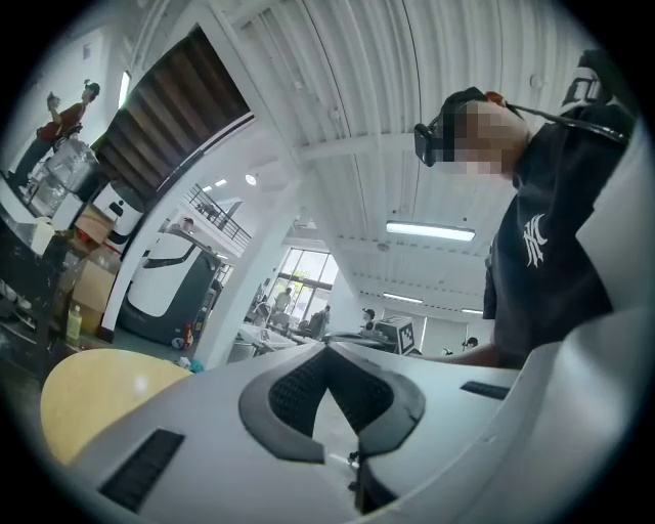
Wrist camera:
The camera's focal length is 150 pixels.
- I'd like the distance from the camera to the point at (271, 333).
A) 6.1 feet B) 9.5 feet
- A) 6.1 feet
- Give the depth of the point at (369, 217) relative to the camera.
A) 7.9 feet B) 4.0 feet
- A) 7.9 feet
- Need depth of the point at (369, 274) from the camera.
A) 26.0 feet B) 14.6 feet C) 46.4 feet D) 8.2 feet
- B) 14.6 feet
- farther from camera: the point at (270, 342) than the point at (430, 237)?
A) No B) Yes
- A) No
